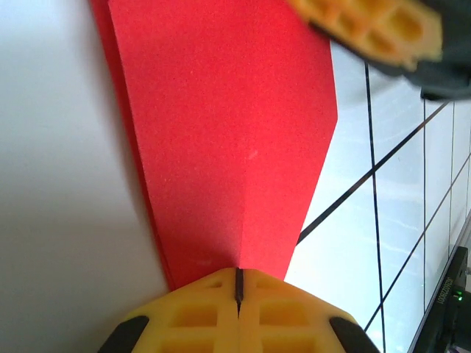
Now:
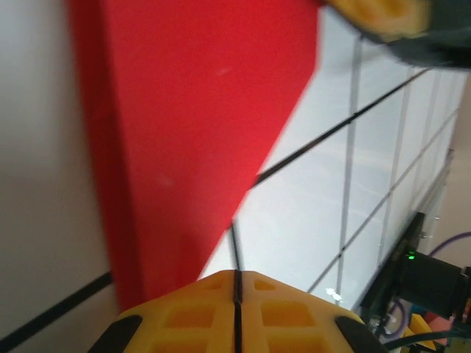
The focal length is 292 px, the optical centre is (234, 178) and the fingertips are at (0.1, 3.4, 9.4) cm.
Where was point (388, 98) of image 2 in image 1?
[410, 140]
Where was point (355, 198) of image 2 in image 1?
[393, 237]
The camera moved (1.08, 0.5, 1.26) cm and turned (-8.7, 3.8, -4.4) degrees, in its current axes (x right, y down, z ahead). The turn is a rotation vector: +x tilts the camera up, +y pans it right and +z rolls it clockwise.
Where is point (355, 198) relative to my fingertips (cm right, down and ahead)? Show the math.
In image 1: (393, 237)
Lens distortion: small
With the camera's turn undone = (393, 237) rotated by (8.7, -3.8, 4.4) degrees = (363, 201)
Disparity in x = 363 - 355 = 8 px, too small to triangulate
Estimated depth: about 20.5 cm
Right of the camera = (x - centre x) * depth / focal length = (355 - 234) * 20.5 / 292 = 8.5 cm
Down from the camera = (y - centre y) * depth / focal length = (198 - 178) * 20.5 / 292 = 1.4 cm
From the fingertips = (right, down, depth) - fingertips = (8.5, 1.4, 20.5) - (0.1, 3.4, 9.4) = (8.4, -2.0, 11.1) cm
Between the fingers? no
